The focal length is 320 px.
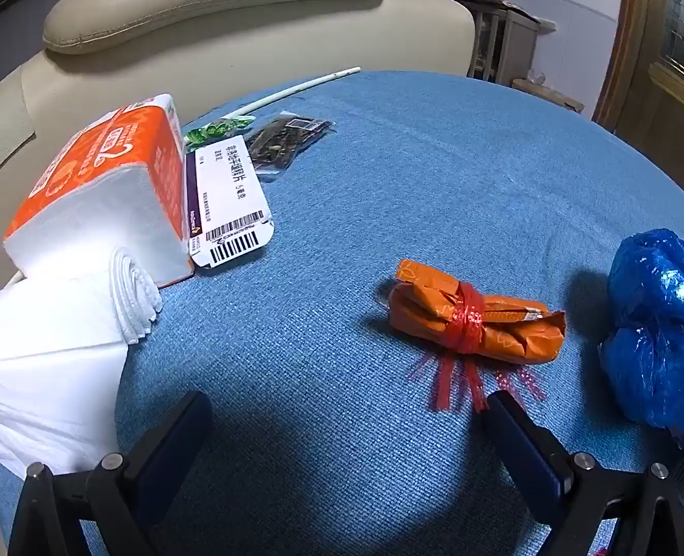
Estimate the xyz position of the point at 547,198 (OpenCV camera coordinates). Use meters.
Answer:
(0.158, -0.065, 0.203)

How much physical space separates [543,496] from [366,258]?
5.07 inches

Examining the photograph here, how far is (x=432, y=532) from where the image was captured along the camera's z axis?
78 millimetres

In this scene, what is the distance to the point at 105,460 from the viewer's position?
0.057 meters

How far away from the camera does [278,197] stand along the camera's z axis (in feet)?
0.641

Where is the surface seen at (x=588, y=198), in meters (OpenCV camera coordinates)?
(0.215, -0.075, 0.211)

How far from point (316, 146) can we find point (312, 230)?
4.18 inches

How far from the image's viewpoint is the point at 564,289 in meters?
0.145

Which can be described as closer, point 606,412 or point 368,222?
point 606,412

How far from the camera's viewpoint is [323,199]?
192 mm

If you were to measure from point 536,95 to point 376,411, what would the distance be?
85.01 inches

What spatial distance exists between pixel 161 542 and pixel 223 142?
24.2cm

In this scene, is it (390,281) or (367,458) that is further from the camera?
(390,281)

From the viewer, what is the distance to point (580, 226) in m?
0.183

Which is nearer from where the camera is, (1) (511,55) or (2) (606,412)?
(2) (606,412)

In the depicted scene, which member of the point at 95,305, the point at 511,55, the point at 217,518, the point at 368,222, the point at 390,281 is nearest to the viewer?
the point at 217,518

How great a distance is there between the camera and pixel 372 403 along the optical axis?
11.1 cm

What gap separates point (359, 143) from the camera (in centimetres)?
24.4

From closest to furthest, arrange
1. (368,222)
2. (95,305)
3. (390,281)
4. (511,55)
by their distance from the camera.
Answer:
(95,305) < (390,281) < (368,222) < (511,55)

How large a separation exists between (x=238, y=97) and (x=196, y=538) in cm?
44.4

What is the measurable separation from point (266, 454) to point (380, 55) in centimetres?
59.8

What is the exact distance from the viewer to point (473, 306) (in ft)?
0.347

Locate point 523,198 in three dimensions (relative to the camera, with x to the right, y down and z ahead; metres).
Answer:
(0.131, -0.060, 0.200)
